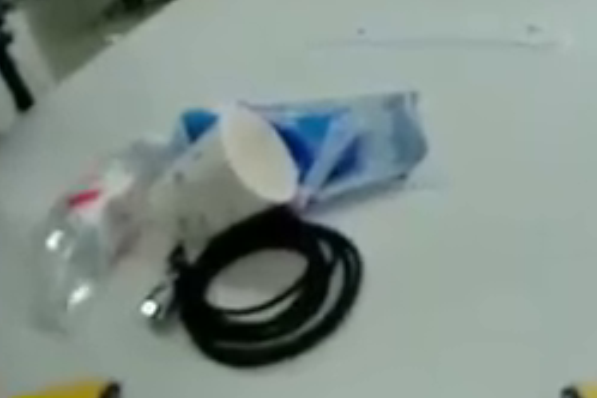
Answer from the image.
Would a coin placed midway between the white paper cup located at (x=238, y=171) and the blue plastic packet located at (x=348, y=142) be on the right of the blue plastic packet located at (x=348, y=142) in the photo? No.
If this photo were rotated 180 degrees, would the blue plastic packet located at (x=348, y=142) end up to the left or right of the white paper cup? Left.
